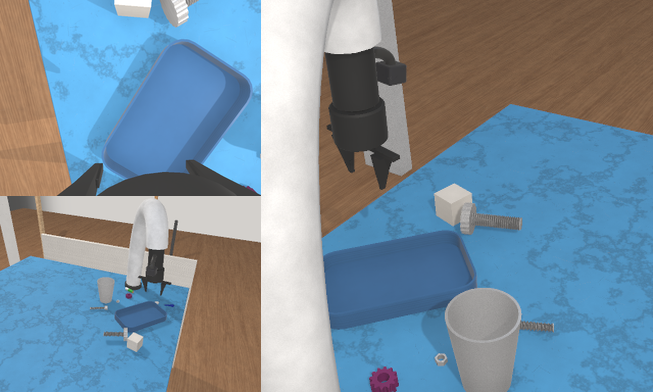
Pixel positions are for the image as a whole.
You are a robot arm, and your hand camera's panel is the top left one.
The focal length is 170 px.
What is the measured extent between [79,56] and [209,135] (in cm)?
22.4

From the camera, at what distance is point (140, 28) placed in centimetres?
24.2

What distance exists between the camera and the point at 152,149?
26.7 cm

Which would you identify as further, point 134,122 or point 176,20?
point 134,122

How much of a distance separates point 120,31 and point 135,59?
0.043m

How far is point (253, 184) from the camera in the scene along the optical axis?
27.5cm

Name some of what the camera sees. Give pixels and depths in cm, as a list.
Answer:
- tray (177, 112): 25.7 cm

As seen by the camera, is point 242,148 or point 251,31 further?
point 242,148

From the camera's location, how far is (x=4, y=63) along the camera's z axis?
1.047m

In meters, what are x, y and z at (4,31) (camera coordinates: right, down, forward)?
(-0.736, -0.388, 1.017)

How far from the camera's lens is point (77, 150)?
0.899 ft

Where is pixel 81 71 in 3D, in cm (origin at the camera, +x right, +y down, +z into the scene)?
(-7.2, -3.9, 25.4)

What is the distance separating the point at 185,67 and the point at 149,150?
135mm

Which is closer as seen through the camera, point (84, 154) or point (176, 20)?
point (176, 20)

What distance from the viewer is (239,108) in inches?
9.22

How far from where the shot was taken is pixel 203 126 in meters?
0.259

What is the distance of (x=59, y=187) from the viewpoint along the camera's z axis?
1.169m

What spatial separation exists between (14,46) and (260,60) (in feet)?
3.925
